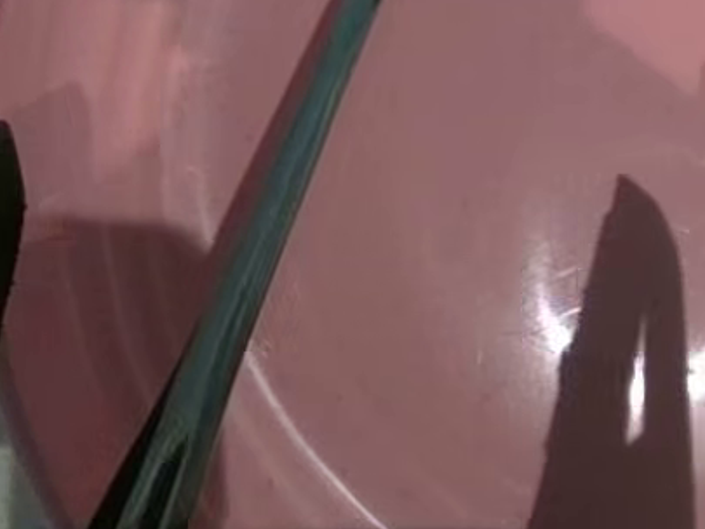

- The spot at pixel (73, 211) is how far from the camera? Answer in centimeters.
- 14.8 centimetres.
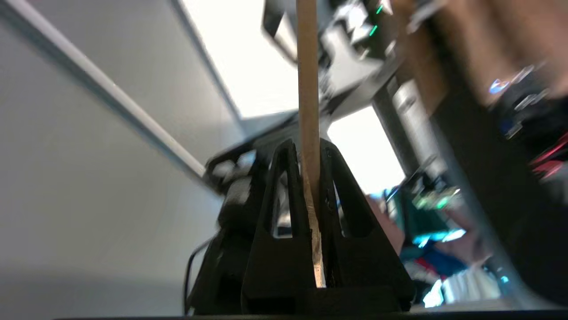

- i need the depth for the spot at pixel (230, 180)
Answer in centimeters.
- 42.0 centimetres.
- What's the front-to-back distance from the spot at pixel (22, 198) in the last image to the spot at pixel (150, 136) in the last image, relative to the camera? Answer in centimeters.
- 23.0 centimetres.
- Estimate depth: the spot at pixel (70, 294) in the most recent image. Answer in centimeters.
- 28.9 centimetres.
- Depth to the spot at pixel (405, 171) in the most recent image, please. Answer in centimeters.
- 37.4 centimetres.
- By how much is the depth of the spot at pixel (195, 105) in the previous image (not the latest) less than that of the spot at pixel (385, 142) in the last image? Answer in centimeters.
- 19.2 centimetres.
